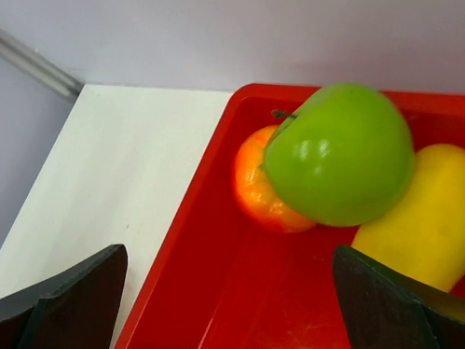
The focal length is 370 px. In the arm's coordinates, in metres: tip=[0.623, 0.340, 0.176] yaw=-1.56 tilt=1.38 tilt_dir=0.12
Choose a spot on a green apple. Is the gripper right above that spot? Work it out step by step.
Green apple: pixel (340, 151)
Where the gripper would land: (335, 315)
Gap right in the image: about 0.045 m
Gap up in the image: about 0.054 m
Image right, in the arm's axes = (cos(yaw), sin(yaw)) = (cos(-1.56), sin(-1.56)) = (0.011, -1.000)
Image up, in the arm's axes = (-sin(yaw), cos(yaw)) = (1.000, 0.011)
Move = gap right * image right + gap up * image up = 0.045 * (0.011, -1.000) + 0.054 * (1.000, 0.011) = (0.054, -0.044) m
New position = tip + move = (0.623, 0.340) + (0.054, -0.044) = (0.677, 0.296) m
Length of the move = sqrt(0.054^2 + (-0.044)^2) = 0.070 m
Lined up (within 0.02 m)? 0.070 >= 0.02, so no
